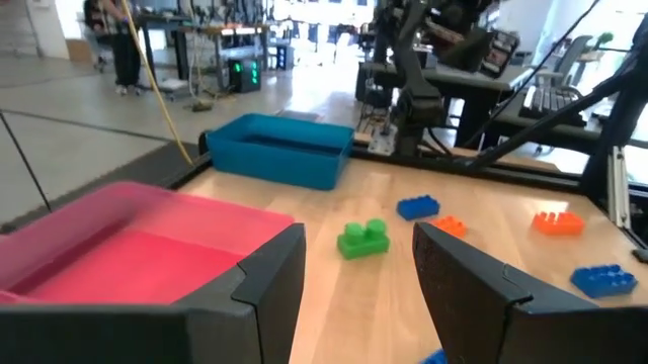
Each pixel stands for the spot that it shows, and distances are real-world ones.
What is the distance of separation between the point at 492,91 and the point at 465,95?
7.5 cm

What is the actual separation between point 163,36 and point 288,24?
180.7cm

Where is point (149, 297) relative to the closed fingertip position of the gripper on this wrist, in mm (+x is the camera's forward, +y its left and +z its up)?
(235, 198, -100)

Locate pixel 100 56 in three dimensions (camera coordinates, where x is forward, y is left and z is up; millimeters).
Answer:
(4754, 3311, 1895)

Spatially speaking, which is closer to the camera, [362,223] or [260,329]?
[260,329]

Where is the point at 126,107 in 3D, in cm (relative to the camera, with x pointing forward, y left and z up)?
(373.7, 230.5, 89.2)

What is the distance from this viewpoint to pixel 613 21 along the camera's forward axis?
9.618ft

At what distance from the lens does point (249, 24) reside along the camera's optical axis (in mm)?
4483

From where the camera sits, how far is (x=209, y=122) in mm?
3434

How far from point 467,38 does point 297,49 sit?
491.8 cm

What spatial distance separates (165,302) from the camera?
34.0 centimetres

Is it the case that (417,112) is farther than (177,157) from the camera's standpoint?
No

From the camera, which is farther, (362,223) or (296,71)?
(296,71)

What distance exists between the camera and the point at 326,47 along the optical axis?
4899 millimetres

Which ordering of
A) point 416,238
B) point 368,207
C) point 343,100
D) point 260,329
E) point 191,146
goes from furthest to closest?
point 343,100
point 191,146
point 368,207
point 416,238
point 260,329

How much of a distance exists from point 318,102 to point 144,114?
1971mm

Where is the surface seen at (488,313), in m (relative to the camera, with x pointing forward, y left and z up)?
(0.063, -0.031, -0.025)

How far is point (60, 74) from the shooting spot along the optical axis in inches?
177.97

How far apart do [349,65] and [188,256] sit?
498.0 centimetres

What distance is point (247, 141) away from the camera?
74.5 centimetres

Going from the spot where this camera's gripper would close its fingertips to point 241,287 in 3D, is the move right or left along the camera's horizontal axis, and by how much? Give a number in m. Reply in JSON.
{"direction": "left", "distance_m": 0.027}

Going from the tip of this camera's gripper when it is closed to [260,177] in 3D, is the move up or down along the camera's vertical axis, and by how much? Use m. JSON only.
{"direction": "up", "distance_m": 0.033}

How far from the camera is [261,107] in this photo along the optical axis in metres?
3.806

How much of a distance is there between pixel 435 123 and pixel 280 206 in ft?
1.194

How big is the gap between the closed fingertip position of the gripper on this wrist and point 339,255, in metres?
0.329

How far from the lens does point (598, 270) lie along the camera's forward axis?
0.403m

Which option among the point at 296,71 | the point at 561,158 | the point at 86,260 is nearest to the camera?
the point at 86,260
